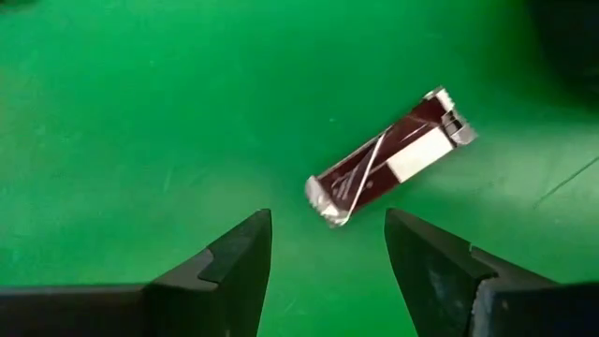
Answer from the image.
For this photo, is pixel (366, 65) or the green table at (122, 111) closer to the camera? pixel (366, 65)
How far is pixel (316, 296) from where the picture was taken? In centimetres, please. 17.4 cm
Camera distance of pixel (94, 168)? In centimetres, please. 19.7 cm
which one closer to camera, pixel (518, 90) or pixel (414, 256)? pixel (414, 256)
how far apart the green table at (122, 111) and pixel (193, 53)
In centimetres, please. 6.0 cm
Distance of pixel (193, 53) from the lens? In centimetres, please. 17.7 cm
